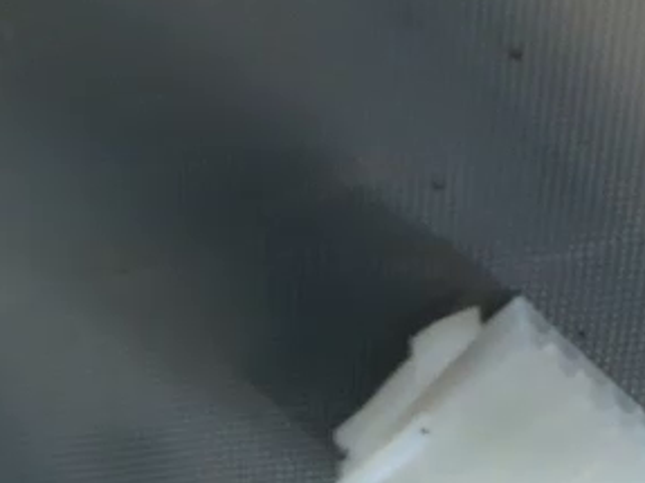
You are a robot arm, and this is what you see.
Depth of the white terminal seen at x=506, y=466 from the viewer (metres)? 0.123 metres or so.
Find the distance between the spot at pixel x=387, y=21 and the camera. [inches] It's about 4.8 inches away.
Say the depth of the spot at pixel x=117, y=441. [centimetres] About 13.9 centimetres.
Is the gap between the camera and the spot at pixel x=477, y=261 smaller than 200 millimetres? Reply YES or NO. YES
